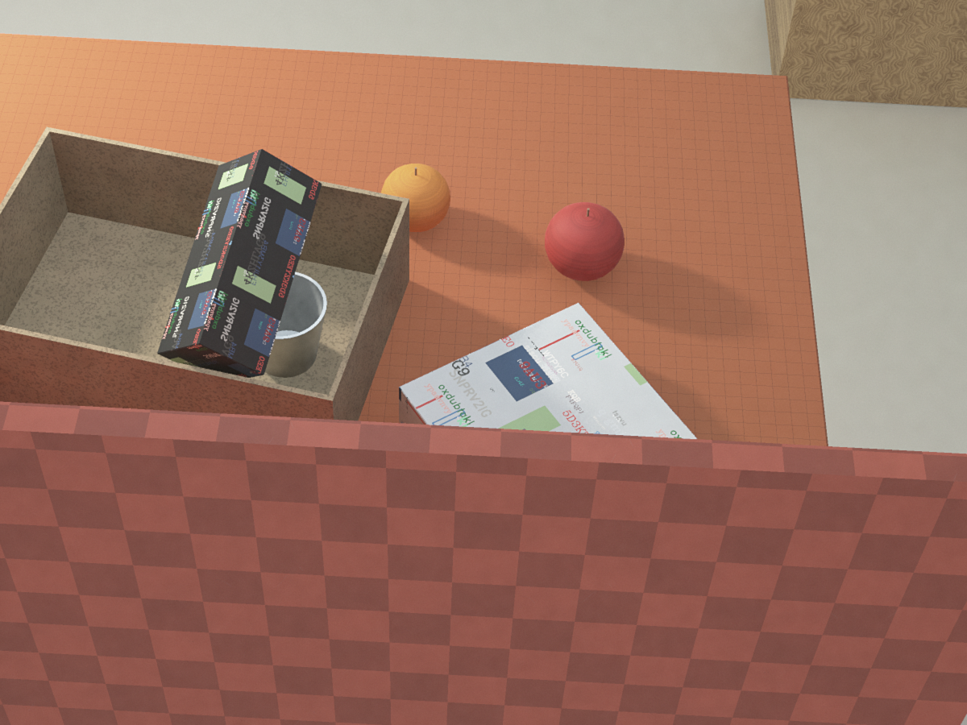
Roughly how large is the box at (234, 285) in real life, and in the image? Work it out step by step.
Actual size ≈ 20.7 cm
Opposite edges: (209, 369), (274, 156)
Size in the image = √((274 − 209)² + (369 − 156)²) = 223 px
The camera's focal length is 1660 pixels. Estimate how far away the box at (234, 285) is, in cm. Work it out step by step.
Depth = focal length × actual size ÷ size in the image = 1660 × 20.7 ÷ 223 = 154.1 cm
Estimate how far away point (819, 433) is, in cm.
161.8
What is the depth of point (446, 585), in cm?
105.1
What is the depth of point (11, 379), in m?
1.569
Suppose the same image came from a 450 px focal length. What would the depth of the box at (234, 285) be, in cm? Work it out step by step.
Depth = focal length × actual size ÷ size in the image = 450 × 20.7 ÷ 223 = 41.8 cm
